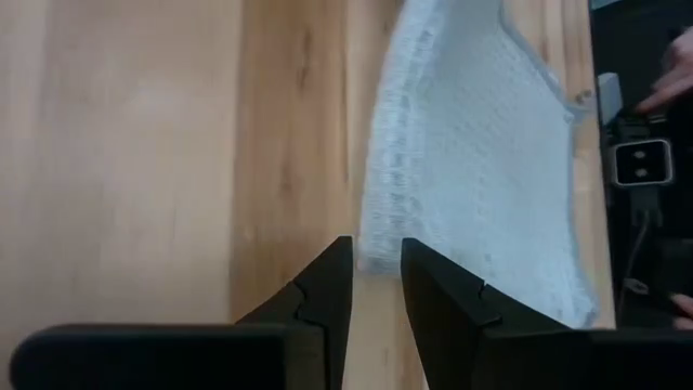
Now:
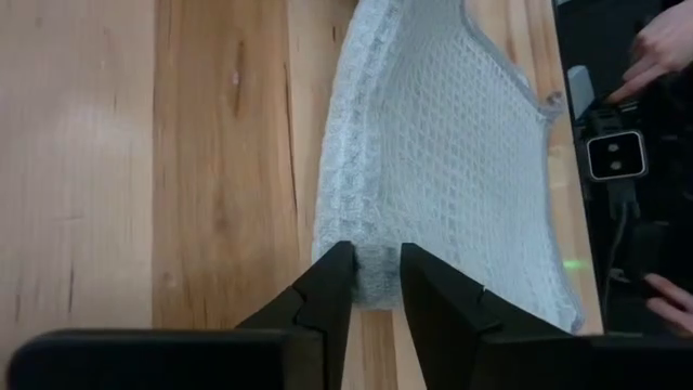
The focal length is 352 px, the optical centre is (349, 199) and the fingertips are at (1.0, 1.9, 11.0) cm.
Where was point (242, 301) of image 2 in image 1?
[299, 257]
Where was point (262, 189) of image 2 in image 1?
[320, 159]
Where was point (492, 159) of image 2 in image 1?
[520, 155]
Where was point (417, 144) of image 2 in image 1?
[453, 133]
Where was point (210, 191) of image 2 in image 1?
[278, 158]
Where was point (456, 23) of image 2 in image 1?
[494, 21]
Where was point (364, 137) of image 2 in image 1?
[411, 120]
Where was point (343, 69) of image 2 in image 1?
[392, 58]
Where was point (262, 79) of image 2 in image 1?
[323, 63]
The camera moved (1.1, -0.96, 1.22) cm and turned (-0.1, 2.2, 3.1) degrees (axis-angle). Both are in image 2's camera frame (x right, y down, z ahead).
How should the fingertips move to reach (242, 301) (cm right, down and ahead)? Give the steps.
Match in image 1: (299, 257)
Lens distortion: small
Corrected for the turn = (299, 257) rotated by (0.1, -2.2, -3.1) degrees = (288, 260)
Disparity in x = 288 − 242 = 46 px
Pixels from centre = 288 − 349 = -61 px
Depth = (focal length × move right − pixels from centre × move ahead) / disparity = (352 × 1.1 − (-61) × 1.22) / 46 = (387.2 − (-74.42)) / 46 = 461.62 / 46 = 10.0 cm
Right of the camera = (x − centre x) × depth / focal length = (242 − 349) × 10.0 / 352 = -3.0 cm
Down from the camera = (y − centre y) × depth / focal length = (301 − 199) × 10.0 / 352 = 2.9 cm
Offset = (right, down, depth) − fingertips = (-3.0, 2.9, 10.0) − (1.0, 1.9, 11.0) = (-4.0, 1.0, -1.0) cm
Would closing now pinch that exact spot? maybe
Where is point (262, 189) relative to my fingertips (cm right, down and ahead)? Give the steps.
Match in image 1: (320, 159)
Lens distortion: small
Corrected for the turn = (320, 159) rotated by (0.1, -2.2, -3.1) degrees = (304, 160)
Disparity in x = 304 − 262 = 42 px
Pixels from centre = 304 − 349 = -45 px
Depth = (focal length × move right − pixels from centre × move ahead) / disparity = (352 × 1.1 − (-45) × 1.22) / 42 = (387.2 − (-54.9)) / 42 = 442.1 / 42 = 10.5 cm
Right of the camera = (x − centre x) × depth / focal length = (262 − 349) × 10.5 / 352 = -2.6 cm
Down from the camera = (y − centre y) × depth / focal length = (189 − 199) × 10.5 / 352 = -0.3 cm
Offset = (right, down, depth) − fingertips = (-2.6, -0.3, 10.5) − (1.0, 1.9, 11.0) = (-3.6, -2.2, -0.5) cm
Would closing now pinch that exact spot? no
